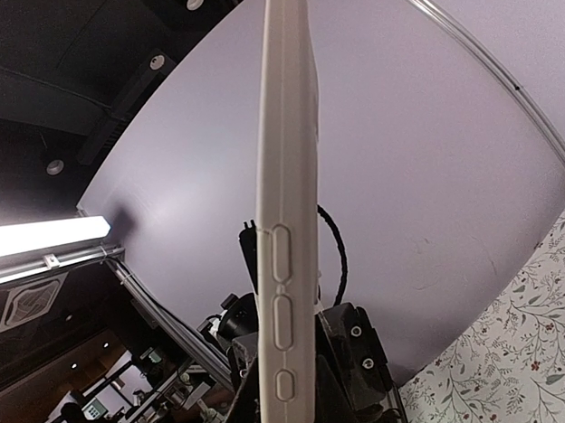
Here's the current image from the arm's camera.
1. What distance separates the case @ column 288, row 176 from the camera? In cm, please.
7.0 centimetres
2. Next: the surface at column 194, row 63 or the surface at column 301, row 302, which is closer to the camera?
the surface at column 301, row 302
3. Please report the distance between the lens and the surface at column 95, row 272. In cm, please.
385.6 centimetres
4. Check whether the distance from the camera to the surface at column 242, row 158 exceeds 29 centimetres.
yes
